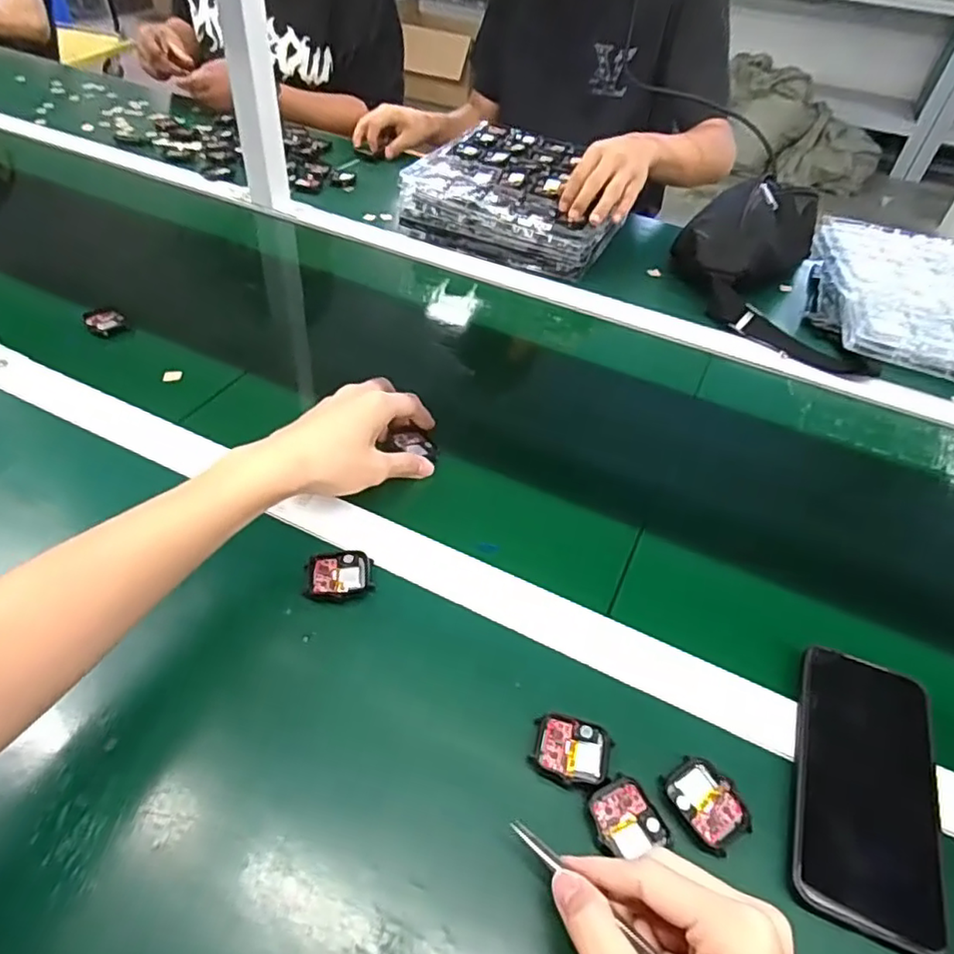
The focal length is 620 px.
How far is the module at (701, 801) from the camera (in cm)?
35.7
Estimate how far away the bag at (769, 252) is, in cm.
77.8
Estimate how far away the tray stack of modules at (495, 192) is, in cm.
89.0
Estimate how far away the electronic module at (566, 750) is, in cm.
37.4
